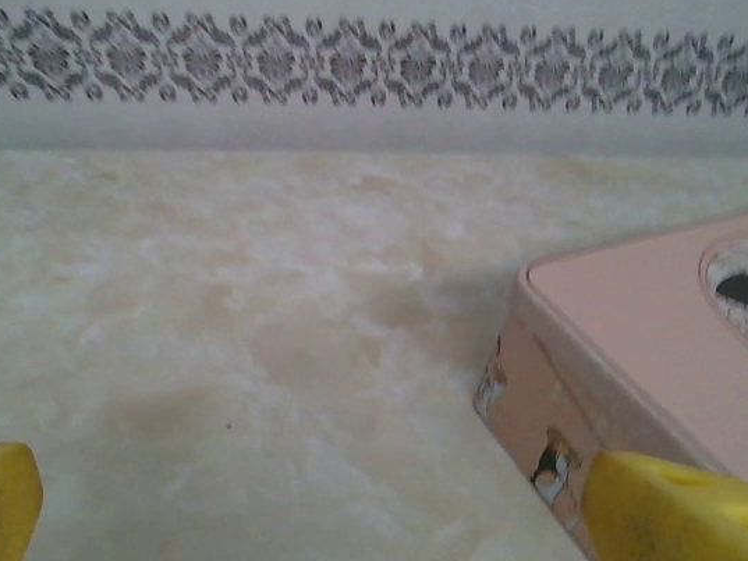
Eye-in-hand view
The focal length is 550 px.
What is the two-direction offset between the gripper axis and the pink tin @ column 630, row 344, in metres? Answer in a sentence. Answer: To center the pink tin @ column 630, row 344 on the tool axis, the gripper moves 0.117 m right and 0.038 m down.
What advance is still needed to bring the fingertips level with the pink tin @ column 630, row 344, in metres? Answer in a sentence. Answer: The remaining forward travel before the fingers are even with the pink tin @ column 630, row 344 is 0.100 m.
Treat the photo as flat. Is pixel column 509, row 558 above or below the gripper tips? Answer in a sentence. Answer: Pixel column 509, row 558 appears below the gripper tips in the photo.
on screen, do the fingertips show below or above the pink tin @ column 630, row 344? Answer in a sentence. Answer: In the picture, the fingertips are below the pink tin @ column 630, row 344.
